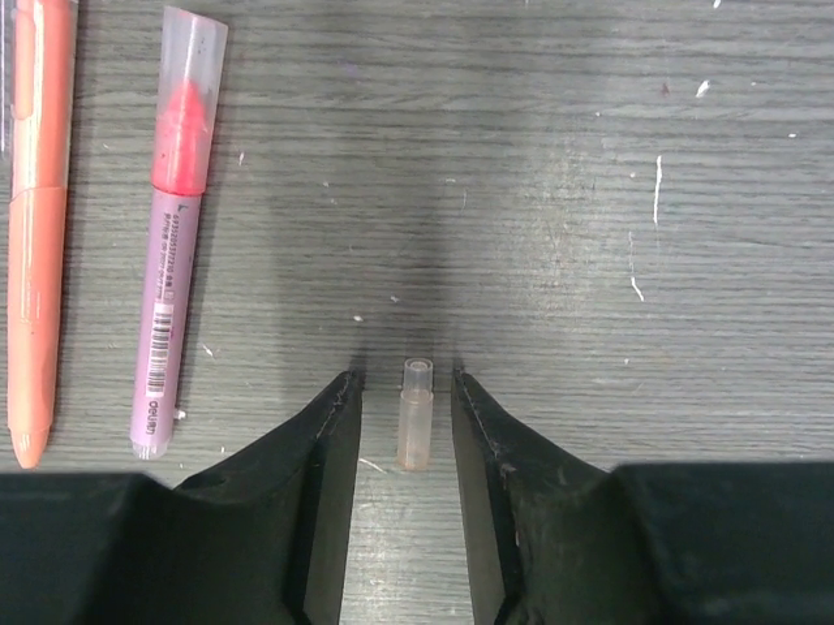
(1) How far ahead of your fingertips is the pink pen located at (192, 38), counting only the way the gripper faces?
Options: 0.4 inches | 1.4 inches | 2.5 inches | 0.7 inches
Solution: 1.4 inches
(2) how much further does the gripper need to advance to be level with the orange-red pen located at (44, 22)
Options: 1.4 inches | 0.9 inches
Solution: 1.4 inches
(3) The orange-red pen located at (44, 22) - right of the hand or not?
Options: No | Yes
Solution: No
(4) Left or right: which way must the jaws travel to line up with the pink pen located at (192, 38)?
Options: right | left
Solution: left
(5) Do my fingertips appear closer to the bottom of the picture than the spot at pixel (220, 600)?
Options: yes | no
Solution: no
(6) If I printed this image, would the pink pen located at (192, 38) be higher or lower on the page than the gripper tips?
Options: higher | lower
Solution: higher
